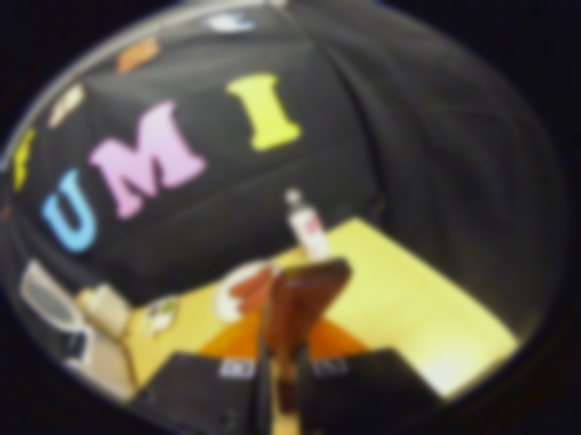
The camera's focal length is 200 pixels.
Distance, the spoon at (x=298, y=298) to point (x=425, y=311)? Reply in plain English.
~30.2 cm
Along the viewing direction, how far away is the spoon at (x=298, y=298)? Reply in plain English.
That's 6.5 cm.
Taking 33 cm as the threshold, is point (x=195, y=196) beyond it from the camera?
Yep.
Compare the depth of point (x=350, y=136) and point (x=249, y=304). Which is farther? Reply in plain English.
I think point (x=350, y=136).
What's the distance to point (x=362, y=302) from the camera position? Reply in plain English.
Looks like 30.2 cm.
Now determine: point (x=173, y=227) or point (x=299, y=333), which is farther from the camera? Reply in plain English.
Point (x=173, y=227) is further.
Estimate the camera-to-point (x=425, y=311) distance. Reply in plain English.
Close to 22.1 cm.
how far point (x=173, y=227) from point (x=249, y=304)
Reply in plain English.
Around 37.2 cm, point to point.
